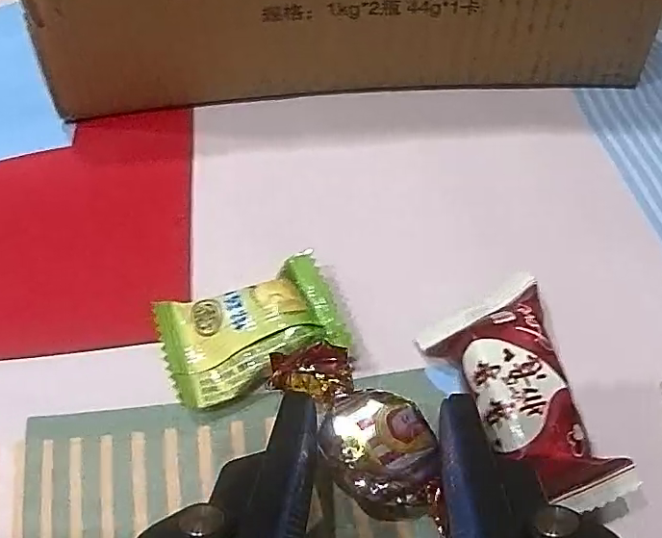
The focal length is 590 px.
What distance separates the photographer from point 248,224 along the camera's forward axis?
6.93 inches

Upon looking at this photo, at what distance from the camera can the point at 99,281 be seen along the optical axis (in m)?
0.17

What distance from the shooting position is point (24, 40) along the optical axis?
0.26 metres

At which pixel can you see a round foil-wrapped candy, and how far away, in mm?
[380, 449], 115 mm

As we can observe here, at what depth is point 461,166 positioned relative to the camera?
18.8 cm

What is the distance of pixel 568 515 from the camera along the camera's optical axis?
7.6 cm

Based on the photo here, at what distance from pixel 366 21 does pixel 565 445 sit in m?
0.14

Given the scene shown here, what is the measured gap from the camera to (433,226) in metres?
0.17

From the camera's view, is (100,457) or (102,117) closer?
(100,457)

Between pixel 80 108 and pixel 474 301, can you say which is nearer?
pixel 474 301

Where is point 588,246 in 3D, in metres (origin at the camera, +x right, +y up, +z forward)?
(0.077, 0.007, 0.167)

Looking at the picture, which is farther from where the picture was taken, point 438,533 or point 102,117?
point 102,117

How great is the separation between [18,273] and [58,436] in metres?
0.06

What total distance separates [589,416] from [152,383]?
11.1cm

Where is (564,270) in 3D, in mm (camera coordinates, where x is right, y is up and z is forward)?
(67, -1, 162)

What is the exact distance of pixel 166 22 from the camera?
17.6cm

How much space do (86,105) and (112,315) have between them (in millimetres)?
88

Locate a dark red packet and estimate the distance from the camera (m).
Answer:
(520,397), 0.120 m

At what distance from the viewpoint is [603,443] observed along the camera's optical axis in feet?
0.43

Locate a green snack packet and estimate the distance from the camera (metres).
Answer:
(245, 344), 0.138 metres
